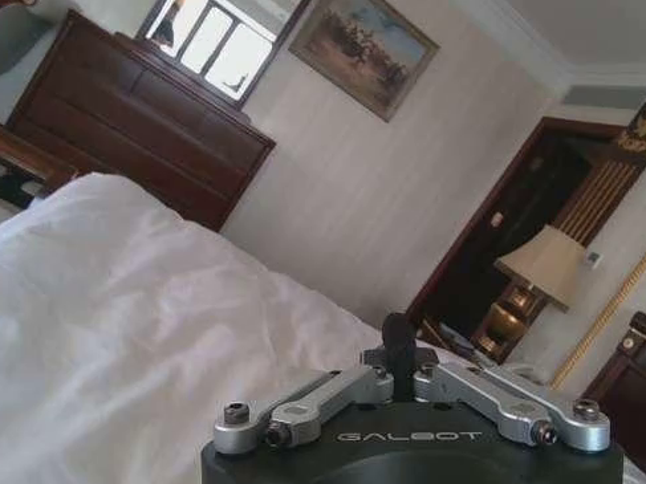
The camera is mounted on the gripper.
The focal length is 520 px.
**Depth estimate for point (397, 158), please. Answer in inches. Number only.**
141.1

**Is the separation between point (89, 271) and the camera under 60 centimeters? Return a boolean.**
false

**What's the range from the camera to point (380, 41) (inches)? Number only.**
130.9

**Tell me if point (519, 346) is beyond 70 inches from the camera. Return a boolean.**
true

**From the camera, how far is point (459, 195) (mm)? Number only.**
3754

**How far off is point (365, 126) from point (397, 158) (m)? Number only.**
0.318

